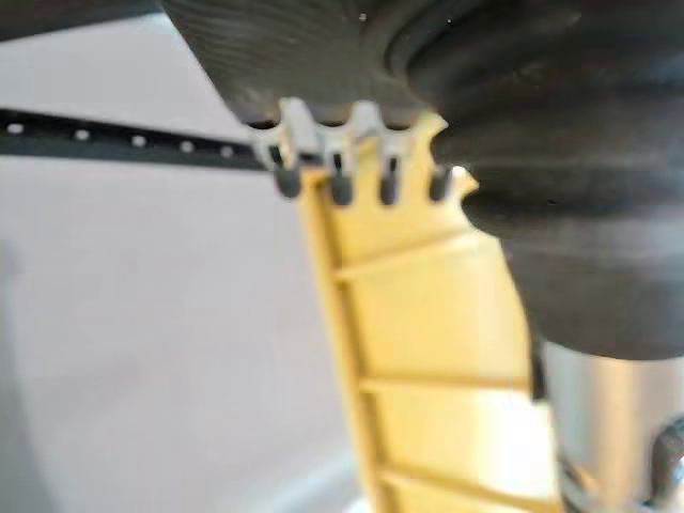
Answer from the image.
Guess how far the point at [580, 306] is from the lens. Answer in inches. ~3.1 in
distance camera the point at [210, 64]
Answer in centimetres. ~8.8 cm
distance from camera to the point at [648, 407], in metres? ~0.081 m
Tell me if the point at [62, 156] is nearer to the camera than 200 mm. nope
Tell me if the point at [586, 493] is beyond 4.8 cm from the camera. yep
